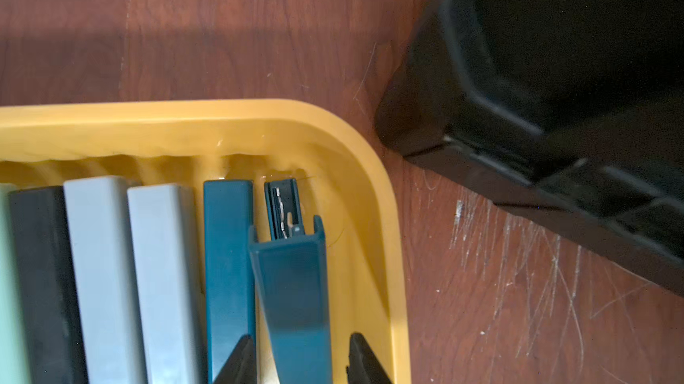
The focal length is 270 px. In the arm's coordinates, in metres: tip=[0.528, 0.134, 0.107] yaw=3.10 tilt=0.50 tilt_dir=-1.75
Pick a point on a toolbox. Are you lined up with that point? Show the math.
Toolbox: pixel (294, 315)
Spot straight below the gripper: (303, 321)
Error right in the picture ≈ -0.004 m
Error up in the picture ≈ 0.003 m
Picture right, in the arm's axes = (cos(yaw), sin(yaw)) = (cos(3.10), sin(3.10)) = (-0.999, 0.042)
Picture up, in the arm's axes = (-sin(yaw), cos(yaw)) = (-0.042, -0.999)
Move = error right × picture right + error up × picture up = -0.004 × (-0.999, 0.042) + 0.003 × (-0.042, -0.999) = (0.004, -0.003) m
Goal = tip + move = (0.528, 0.134) + (0.004, -0.003) = (0.532, 0.131) m
Distance to move = √(0.004² + (-0.003)²) = 0.005 m
Lined up (within 0.02 m)? 0.005 < 0.02, so yes
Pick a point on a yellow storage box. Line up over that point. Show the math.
Yellow storage box: pixel (182, 121)
Spot straight below the gripper: (303, 321)
Error right in the picture ≈ -0.051 m
Error up in the picture ≈ 0.081 m
Picture right, in the arm's axes = (cos(yaw), sin(yaw)) = (cos(3.10), sin(3.10)) = (-0.999, 0.042)
Picture up, in the arm's axes = (-sin(yaw), cos(yaw)) = (-0.042, -0.999)
Move = error right × picture right + error up × picture up = -0.051 × (-0.999, 0.042) + 0.081 × (-0.042, -0.999) = (0.048, -0.083) m
Goal = tip + move = (0.528, 0.134) + (0.048, -0.083) = (0.576, 0.051) m
Distance to move = √(0.048² + (-0.083)²) = 0.096 m
Lined up before moving (within 0.02 m)? 0.096 ≥ 0.02, so no
